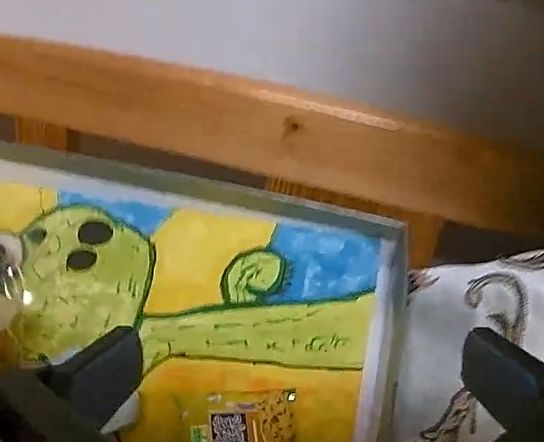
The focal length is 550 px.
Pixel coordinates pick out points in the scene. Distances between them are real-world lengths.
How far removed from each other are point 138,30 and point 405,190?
22.6 centimetres

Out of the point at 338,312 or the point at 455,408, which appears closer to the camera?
the point at 455,408

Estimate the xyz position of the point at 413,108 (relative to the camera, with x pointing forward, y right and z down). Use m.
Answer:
(0.371, 0.098, -0.078)

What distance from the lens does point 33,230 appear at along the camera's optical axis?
0.34 metres

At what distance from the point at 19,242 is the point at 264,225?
0.520 feet

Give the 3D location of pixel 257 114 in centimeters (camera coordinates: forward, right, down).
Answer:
(32.5, -0.9, -6.3)

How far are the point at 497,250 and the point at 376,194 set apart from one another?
87mm

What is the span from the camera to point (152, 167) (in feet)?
1.16

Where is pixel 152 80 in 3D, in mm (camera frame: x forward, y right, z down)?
(329, -74, -86)

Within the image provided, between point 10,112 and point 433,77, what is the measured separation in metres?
0.30

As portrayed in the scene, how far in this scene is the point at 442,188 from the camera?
323mm

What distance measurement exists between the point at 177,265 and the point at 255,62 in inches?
6.15

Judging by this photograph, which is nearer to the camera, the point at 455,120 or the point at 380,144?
the point at 380,144

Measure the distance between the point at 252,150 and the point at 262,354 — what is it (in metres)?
0.12

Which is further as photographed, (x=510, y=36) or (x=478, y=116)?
(x=478, y=116)

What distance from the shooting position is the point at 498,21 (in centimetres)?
33.2

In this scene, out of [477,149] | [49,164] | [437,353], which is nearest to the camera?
[437,353]

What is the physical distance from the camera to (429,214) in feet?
1.08

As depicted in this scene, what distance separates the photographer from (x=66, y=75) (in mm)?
338

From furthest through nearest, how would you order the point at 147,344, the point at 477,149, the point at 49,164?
the point at 49,164
the point at 477,149
the point at 147,344

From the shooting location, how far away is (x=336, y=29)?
1.176 ft

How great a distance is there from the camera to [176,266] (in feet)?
1.05

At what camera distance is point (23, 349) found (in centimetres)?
27.2
